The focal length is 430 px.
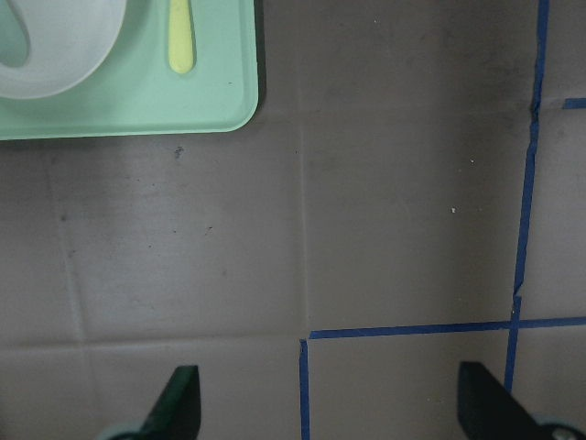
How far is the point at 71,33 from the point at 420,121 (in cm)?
33.5

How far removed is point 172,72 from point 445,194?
293 millimetres

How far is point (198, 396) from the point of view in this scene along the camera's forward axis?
0.145 m

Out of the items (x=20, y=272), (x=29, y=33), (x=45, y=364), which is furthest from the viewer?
(x=45, y=364)

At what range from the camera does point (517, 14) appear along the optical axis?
1.287ft

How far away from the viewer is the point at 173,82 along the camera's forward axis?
39.9 cm

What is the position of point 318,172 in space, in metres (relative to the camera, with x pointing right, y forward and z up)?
(0.024, 0.426, 0.049)

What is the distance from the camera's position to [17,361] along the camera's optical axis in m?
0.470

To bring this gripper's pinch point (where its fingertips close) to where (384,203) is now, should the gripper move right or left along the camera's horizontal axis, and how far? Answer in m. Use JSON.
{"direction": "right", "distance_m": 0.080}

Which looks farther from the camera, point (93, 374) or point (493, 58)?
point (93, 374)

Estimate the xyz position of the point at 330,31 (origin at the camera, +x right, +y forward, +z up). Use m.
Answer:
(0.034, 0.392, 0.175)

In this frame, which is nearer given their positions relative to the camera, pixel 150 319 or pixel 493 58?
pixel 493 58

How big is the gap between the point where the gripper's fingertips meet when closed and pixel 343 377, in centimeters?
35.4

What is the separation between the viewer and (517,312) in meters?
0.475

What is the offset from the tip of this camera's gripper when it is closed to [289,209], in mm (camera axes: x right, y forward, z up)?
(-17, 275, 70)

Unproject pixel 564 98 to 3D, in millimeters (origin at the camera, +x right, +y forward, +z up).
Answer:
(264, 413, 120)

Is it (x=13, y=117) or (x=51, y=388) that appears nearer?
(x=13, y=117)

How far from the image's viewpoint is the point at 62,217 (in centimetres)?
42.9

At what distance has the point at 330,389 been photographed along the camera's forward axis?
19.43 inches

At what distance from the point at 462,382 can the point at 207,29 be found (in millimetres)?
364

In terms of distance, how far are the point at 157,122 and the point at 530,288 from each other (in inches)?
16.96

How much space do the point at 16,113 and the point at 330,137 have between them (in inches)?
11.79

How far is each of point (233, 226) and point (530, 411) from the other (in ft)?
1.380

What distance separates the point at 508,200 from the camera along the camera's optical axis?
17.31 inches

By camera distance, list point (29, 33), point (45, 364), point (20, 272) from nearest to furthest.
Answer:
point (29, 33), point (20, 272), point (45, 364)

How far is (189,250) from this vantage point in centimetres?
44.3

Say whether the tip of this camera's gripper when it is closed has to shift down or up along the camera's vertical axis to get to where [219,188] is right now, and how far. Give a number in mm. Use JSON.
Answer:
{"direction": "up", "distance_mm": 91}
